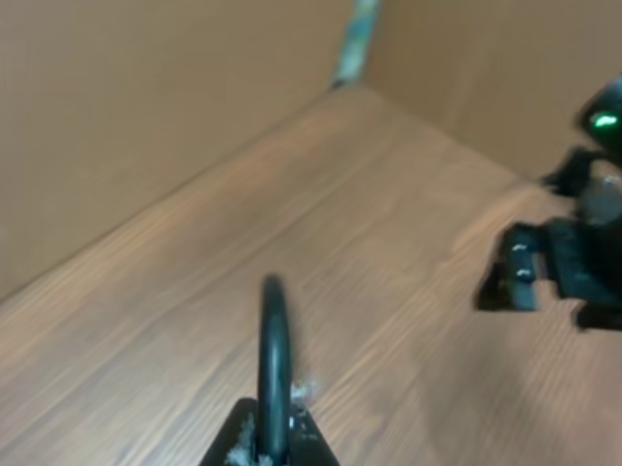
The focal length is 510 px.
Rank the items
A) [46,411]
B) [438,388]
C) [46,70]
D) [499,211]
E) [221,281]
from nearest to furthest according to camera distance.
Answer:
[46,70], [46,411], [438,388], [221,281], [499,211]

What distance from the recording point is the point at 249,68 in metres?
0.774

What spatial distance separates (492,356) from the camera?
0.699m

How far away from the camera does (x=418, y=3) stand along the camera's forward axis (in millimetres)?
896

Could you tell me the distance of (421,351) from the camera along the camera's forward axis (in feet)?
2.250

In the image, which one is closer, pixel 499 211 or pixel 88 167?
pixel 88 167

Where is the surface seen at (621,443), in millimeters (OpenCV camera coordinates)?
(385, 262, 651)

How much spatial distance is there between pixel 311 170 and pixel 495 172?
0.341 meters

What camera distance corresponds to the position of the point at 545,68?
822 mm

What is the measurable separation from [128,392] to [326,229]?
14.72 inches

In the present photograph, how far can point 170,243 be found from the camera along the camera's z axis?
732 mm

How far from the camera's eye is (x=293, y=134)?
930 mm

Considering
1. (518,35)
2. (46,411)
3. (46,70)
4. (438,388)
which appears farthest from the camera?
(518,35)

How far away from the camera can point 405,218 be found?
84.0cm

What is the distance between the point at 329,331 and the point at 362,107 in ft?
1.668

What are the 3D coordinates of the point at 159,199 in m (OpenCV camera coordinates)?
(-0.234, -0.052, 0.778)

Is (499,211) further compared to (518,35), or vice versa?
(499,211)

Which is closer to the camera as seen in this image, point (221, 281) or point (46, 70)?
point (46, 70)

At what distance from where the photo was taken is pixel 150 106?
0.650m

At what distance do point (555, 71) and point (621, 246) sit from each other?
0.554 m

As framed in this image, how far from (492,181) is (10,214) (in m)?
0.763

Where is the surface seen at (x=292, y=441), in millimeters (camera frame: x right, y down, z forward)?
(-3, 31, 76)

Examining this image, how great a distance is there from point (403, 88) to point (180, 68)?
1.632 feet
